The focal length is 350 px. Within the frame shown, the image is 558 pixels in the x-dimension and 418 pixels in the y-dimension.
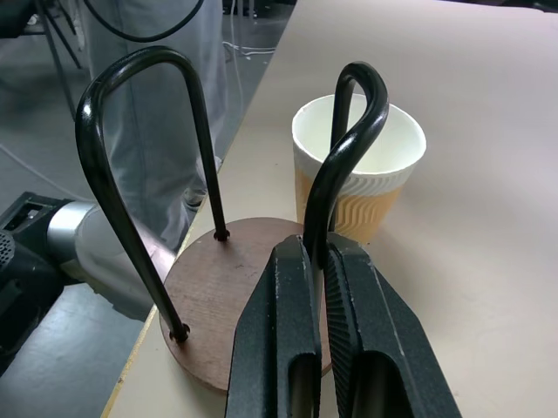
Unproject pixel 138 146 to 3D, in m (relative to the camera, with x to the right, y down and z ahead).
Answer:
(-0.288, -0.132, 0.727)

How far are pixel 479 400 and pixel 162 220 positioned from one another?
2.670 feet

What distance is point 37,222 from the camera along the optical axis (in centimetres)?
35.8

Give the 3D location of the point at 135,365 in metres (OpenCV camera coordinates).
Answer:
(-0.076, 0.085, 0.186)

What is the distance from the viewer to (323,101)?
0.21 metres

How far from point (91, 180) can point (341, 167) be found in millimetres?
62

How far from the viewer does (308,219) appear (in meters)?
0.09

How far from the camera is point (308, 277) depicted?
73 mm

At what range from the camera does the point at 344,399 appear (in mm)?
67

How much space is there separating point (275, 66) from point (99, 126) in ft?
1.19

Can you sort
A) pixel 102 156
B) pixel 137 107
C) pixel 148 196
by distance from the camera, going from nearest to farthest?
pixel 102 156
pixel 137 107
pixel 148 196

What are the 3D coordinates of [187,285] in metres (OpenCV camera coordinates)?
(-0.048, 0.042, 0.191)

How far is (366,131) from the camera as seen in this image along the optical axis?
3.14 inches

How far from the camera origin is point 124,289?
387 mm

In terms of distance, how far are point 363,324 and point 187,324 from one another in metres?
0.14

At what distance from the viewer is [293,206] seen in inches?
10.33

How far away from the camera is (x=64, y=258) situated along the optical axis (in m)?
0.36

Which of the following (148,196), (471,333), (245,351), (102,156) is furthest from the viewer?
(148,196)

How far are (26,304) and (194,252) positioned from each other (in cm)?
21.6

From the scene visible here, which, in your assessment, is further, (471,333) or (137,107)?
(137,107)

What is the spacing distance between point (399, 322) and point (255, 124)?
292 mm

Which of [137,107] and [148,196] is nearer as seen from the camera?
[137,107]

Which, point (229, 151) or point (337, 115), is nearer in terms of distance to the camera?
point (337, 115)
